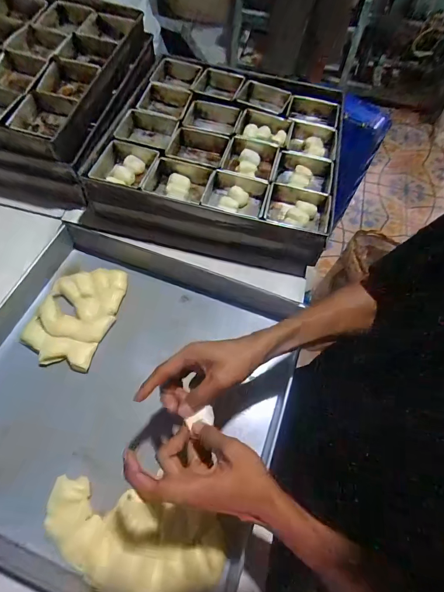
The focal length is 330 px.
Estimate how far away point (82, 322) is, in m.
0.551
